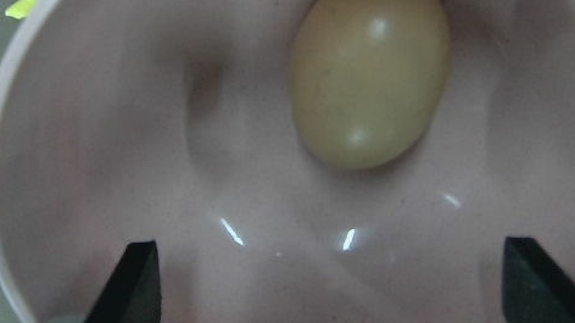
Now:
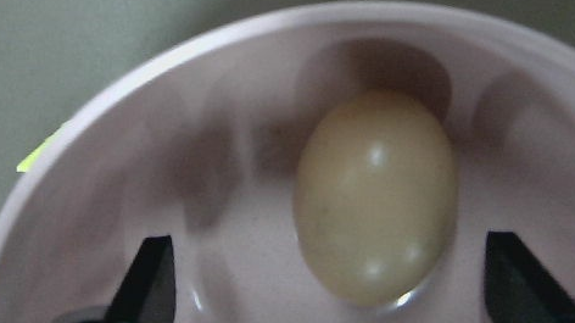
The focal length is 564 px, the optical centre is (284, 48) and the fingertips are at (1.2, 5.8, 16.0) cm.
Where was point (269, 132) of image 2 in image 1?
[268, 3]
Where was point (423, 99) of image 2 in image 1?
out of view
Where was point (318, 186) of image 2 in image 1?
[322, 50]
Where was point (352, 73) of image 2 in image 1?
out of view
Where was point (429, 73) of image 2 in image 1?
out of view
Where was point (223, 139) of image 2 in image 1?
[222, 4]
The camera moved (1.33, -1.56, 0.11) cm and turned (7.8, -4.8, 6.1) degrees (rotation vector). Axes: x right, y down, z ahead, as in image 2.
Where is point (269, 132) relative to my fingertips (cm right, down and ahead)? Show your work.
Match in image 1: (268, 3)
Lens distortion: small
Without the rotation = (268, 3) rotated by (-7.8, 4.8, -6.1) degrees = (315, 79)
Parallax in y = 79 - 132 = -53 px
Pixels from centre = 79 - 48 = 31 px
Depth = (focal length · move down - pixels from centre · move ahead) / parallax = (564 · (-1.56) - 31 · 0.11) / (-53) = (-879.84 - 3.41) / (-53) = -883.25 / (-53) = 16.7 cm
Right of the camera = (x - centre x) · depth / focal length = (269 - 284) · 16.7 / 564 = -0.4 cm
Down from the camera = (y - centre y) · depth / focal length = (132 - 48) · 16.7 / 564 = 2.5 cm
From the fingertips = (right, down, depth) - fingertips = (-0.4, 2.5, 16.7) - (1.2, 5.8, 16.0) = (-1.6, -3.3, 0.7) cm
Between the fingers? no
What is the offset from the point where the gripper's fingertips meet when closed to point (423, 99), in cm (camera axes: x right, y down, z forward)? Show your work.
Match in image 1: out of view, so can't triangulate
Depth by eye ≈ 15.6 cm
Right of the camera = (x - centre x) · depth / focal length = (423 - 284) · 15.6 / 564 = 3.8 cm
Down from the camera = (y - centre y) · depth / focal length = (99 - 48) · 15.6 / 564 = 1.4 cm
From the fingertips = (right, down, depth) - fingertips = (3.8, 1.4, 15.6) - (1.2, 5.8, 16.0) = (2.6, -4.4, -0.4) cm
Between the fingers? no
